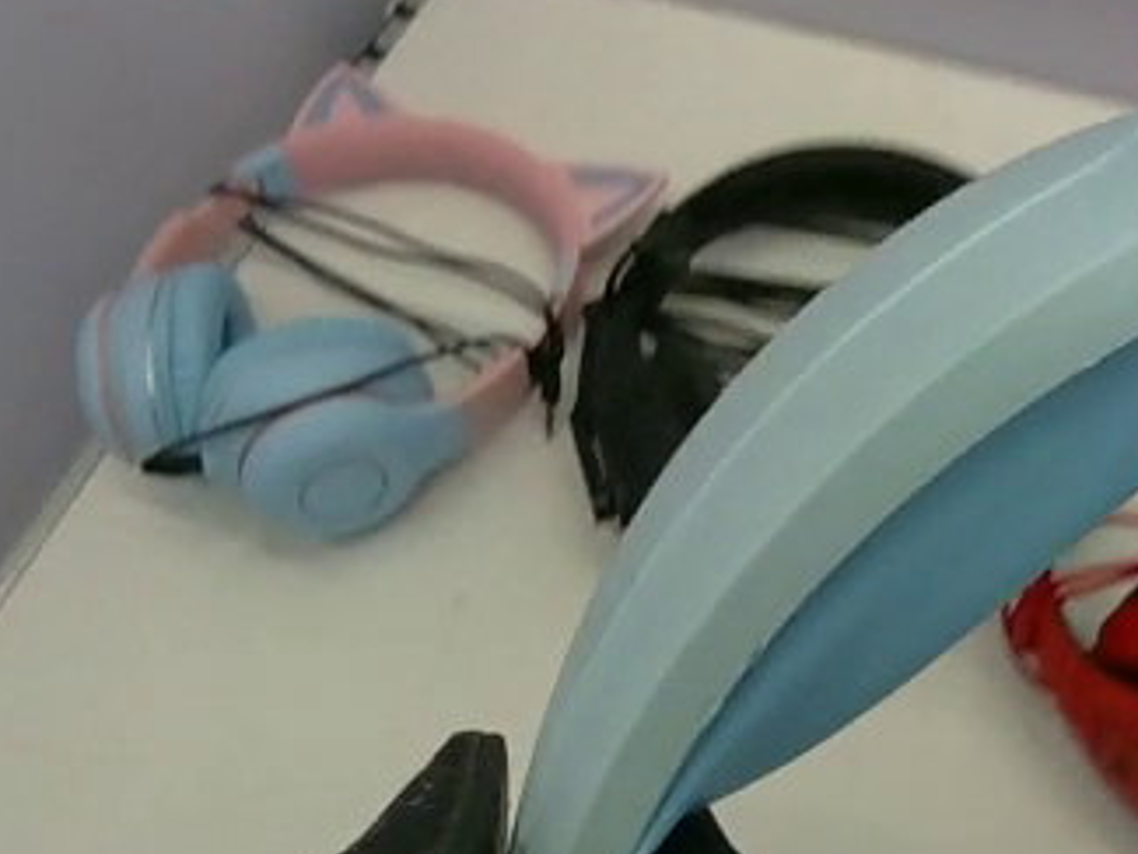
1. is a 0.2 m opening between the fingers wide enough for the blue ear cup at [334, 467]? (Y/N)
Y
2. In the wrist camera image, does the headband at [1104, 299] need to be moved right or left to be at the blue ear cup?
left
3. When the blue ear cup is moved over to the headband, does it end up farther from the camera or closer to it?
closer
